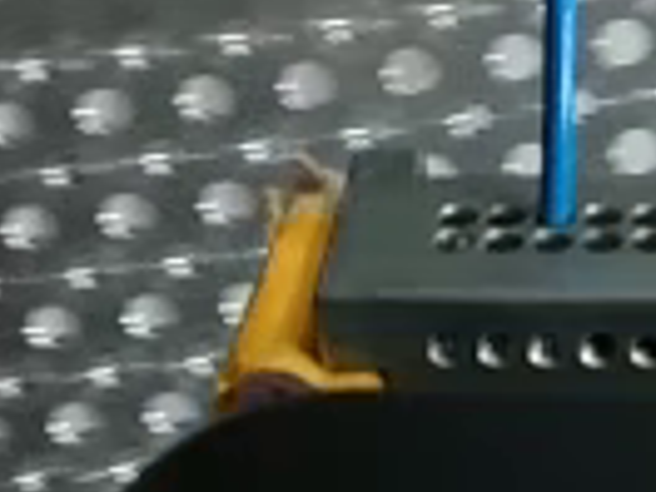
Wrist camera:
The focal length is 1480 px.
Camera-to-grey connector at (613, 320) range?
=> Roughly 0.110 m
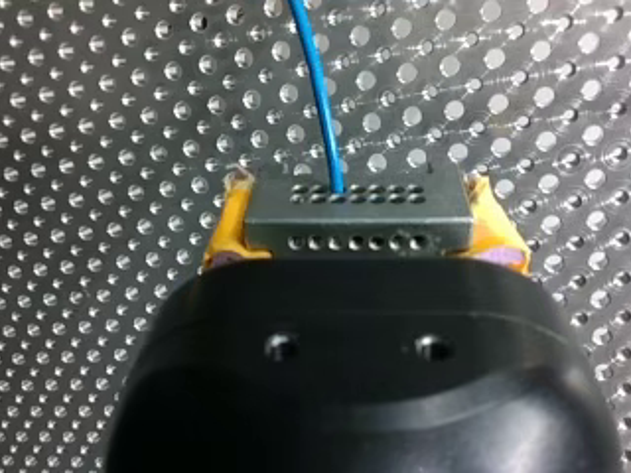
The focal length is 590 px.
Camera-to-grey connector at (355, 231) range?
=> Roughly 0.112 m
